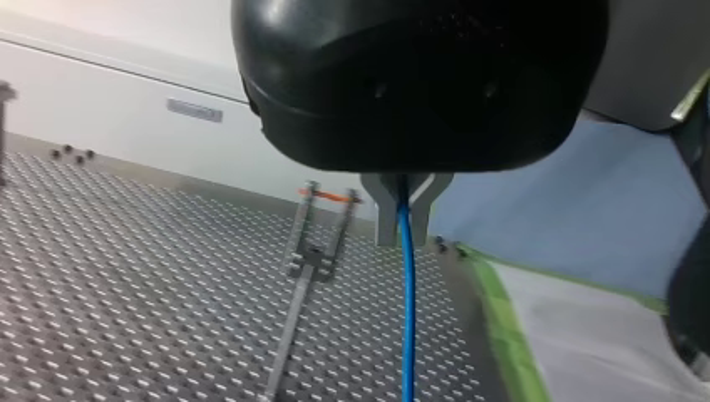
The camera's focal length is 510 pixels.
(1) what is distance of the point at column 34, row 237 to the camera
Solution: 18.7 inches
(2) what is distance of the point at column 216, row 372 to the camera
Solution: 14.8 inches
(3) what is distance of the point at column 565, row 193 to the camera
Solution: 39.4 inches
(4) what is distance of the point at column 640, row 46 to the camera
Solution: 45.4 inches
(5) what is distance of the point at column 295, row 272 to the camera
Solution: 12.7 inches
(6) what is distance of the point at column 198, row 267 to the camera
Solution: 19.9 inches
